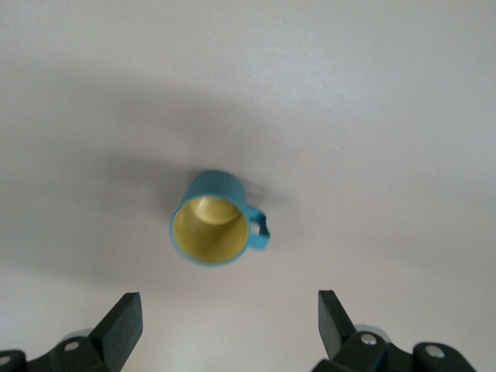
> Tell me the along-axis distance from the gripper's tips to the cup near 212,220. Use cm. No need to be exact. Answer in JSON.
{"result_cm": 23}
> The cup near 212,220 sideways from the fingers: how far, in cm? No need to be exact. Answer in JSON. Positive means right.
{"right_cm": -4}
